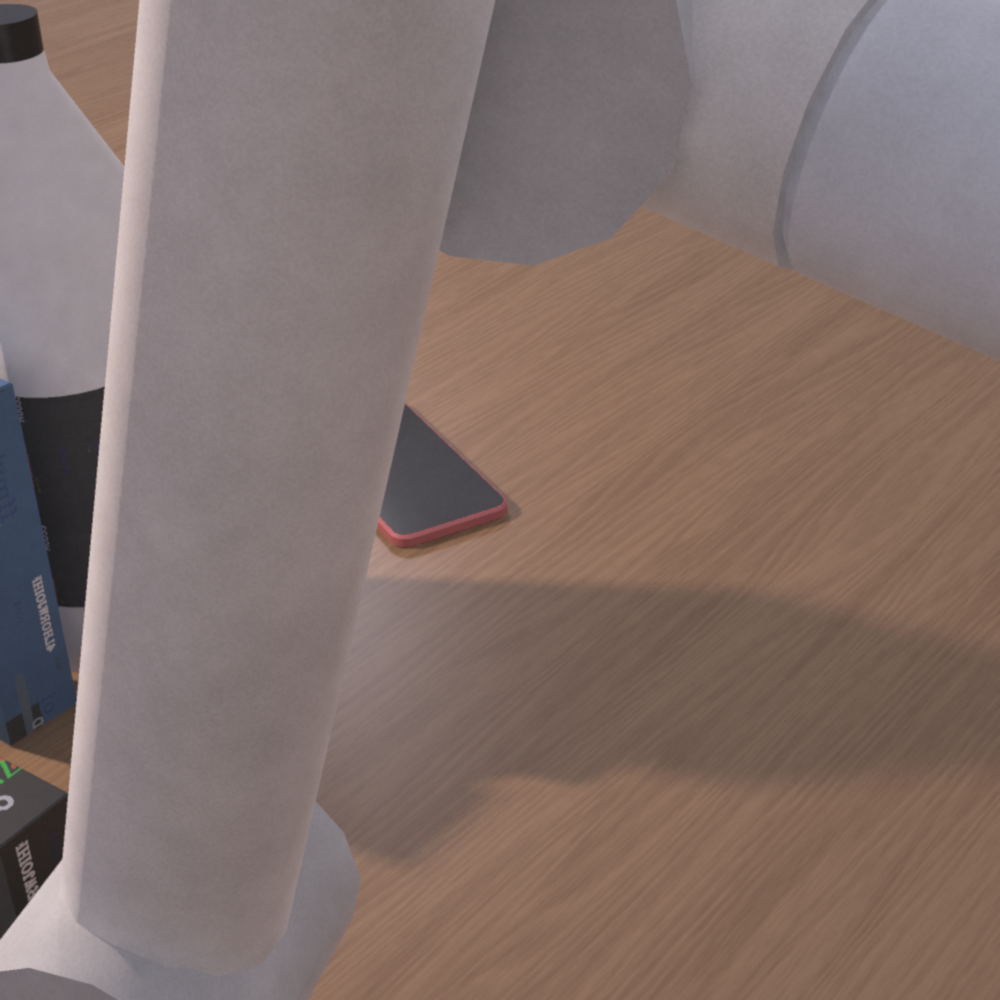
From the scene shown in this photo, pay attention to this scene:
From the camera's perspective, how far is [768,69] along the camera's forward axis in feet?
0.96

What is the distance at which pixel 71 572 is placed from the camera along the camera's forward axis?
2.542 feet

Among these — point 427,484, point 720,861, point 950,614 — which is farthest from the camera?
point 427,484

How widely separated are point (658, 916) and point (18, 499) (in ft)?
1.07

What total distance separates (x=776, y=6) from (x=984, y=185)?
0.166 feet

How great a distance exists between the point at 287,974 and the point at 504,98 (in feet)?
0.81

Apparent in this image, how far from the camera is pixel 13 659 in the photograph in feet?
2.45

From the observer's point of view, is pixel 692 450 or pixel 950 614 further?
pixel 692 450

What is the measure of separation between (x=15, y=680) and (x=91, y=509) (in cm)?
8.5

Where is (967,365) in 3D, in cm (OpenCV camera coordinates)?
(30.1, -8.7, 105.7)

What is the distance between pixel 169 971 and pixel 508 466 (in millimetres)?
577

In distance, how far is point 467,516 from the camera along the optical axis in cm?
90.5

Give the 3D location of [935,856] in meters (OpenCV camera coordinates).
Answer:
(0.184, 0.151, 0.693)

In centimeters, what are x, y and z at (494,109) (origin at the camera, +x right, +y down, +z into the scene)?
(-0.1, -7.5, 31.3)

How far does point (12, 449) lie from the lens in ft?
2.31

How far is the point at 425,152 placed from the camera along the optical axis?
28.8 centimetres

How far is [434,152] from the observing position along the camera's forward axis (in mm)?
289

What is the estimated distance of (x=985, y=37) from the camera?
28.5 centimetres

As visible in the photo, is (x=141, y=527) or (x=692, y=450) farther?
(x=692, y=450)

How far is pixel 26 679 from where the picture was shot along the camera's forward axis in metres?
0.76

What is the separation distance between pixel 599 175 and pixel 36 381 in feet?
1.52

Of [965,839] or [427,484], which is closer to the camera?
[965,839]

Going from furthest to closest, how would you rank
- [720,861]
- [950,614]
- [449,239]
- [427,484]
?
[427,484] > [950,614] > [720,861] > [449,239]
